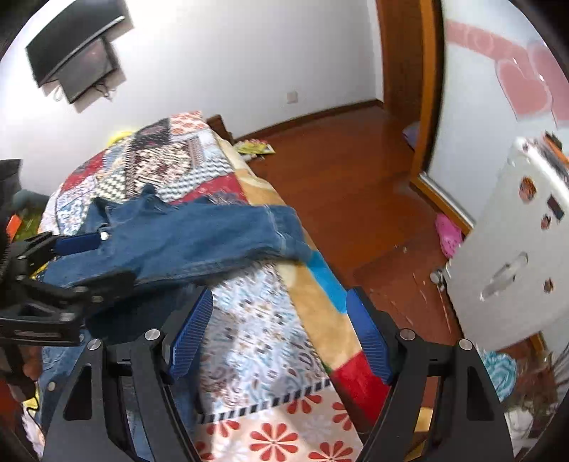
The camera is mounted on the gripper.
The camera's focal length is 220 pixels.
Comparing point 295,176 and point 302,379, the smaller distance from the camera belongs to point 302,379.
Between point 346,352 and point 155,98, the nearer to the camera turns out to be point 346,352.
The depth of point 333,184 is 109.6 cm.
In this photo, of point 280,359 and point 160,240, the more distant one is point 160,240.
